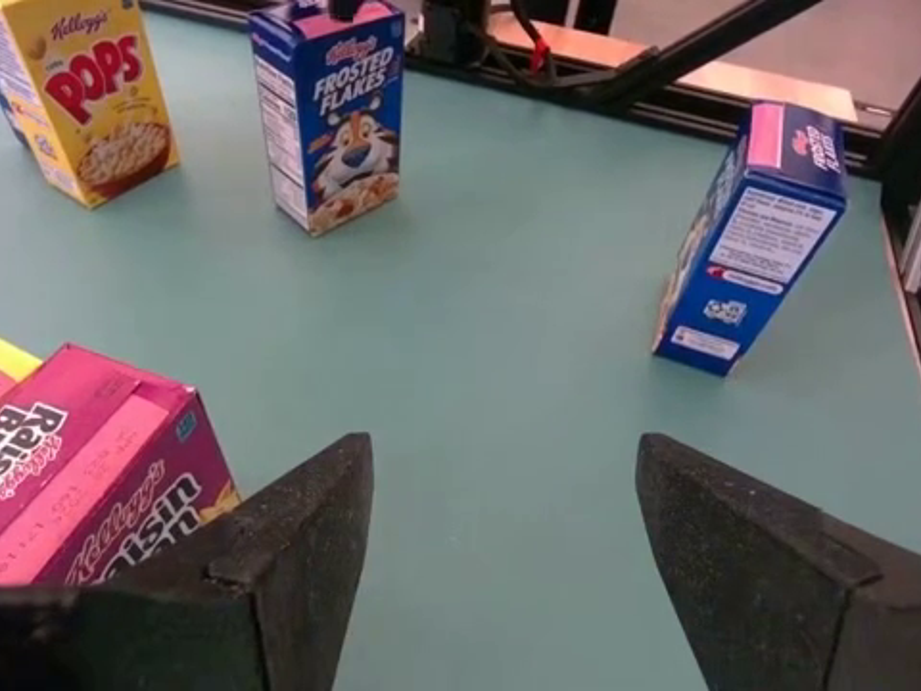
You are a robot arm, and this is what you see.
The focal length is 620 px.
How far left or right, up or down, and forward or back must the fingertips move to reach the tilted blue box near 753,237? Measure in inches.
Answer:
4.9 to the right, 0.4 up, 7.1 forward
